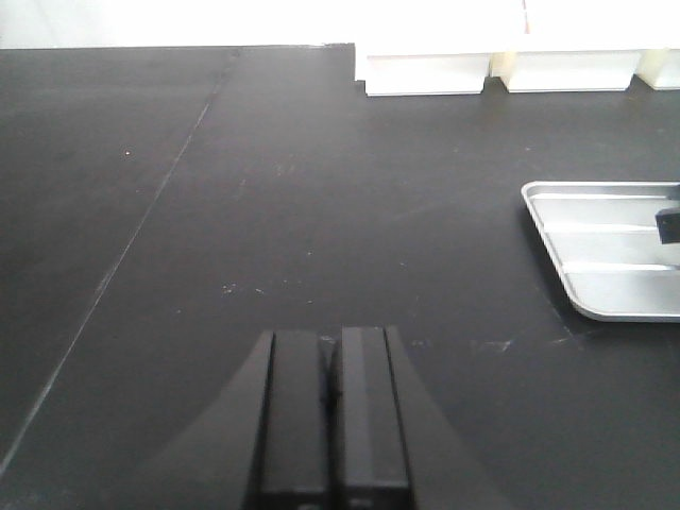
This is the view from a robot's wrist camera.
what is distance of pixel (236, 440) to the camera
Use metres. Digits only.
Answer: 0.077
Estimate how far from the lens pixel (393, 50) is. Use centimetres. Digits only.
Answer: 54.5
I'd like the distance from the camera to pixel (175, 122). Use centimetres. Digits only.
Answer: 54.6
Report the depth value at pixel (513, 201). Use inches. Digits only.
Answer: 16.0
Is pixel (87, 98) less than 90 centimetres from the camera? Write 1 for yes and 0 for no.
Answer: 1
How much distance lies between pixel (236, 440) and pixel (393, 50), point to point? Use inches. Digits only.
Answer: 20.6
